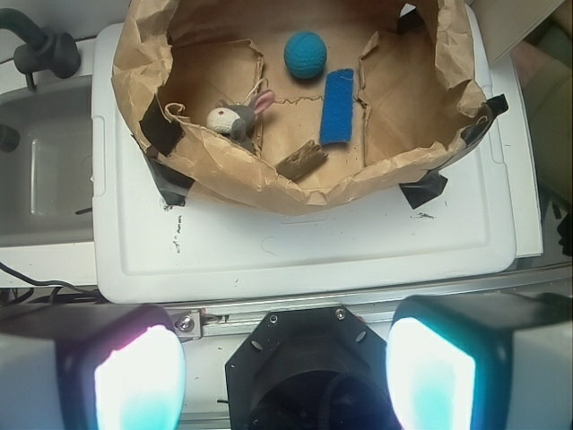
the spot at pixel 375,202 depth value = 29.0 centimetres
camera proximity the spot at pixel 68,170 vs the sponge located at 338,106 = The sponge located at 338,106
the bunny located at 235,117 camera depth = 24.2 centimetres
